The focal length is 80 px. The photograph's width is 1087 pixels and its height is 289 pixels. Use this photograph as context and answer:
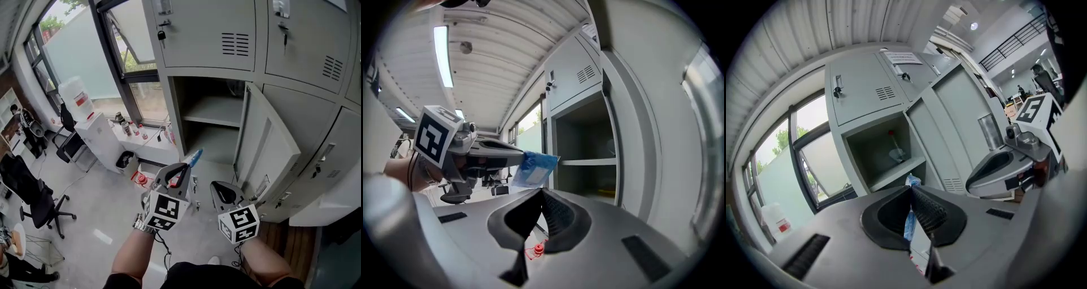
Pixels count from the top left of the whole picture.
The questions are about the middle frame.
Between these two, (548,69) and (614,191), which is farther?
(548,69)

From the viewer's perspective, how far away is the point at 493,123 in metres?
3.63

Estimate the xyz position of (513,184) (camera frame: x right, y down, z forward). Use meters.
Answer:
(-0.076, 0.097, 0.199)

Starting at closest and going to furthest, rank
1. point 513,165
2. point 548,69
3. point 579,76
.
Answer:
point 513,165 → point 579,76 → point 548,69

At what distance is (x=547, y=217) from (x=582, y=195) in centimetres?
44.2

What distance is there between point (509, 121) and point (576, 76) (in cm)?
313.0

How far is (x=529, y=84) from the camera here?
1549 millimetres

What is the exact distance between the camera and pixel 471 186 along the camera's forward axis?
127mm

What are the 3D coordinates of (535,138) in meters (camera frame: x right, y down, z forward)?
(-0.182, -0.180, 1.904)

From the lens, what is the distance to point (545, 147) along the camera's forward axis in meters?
1.52

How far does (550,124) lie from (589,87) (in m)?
0.22

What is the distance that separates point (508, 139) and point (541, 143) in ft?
8.54

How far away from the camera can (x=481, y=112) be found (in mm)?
2567

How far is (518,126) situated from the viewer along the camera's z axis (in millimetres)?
2942

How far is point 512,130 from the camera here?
3.51 meters

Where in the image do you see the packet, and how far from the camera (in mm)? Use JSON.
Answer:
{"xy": [535, 170], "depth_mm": 185}

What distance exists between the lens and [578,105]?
0.958ft

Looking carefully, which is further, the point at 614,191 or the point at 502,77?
the point at 502,77
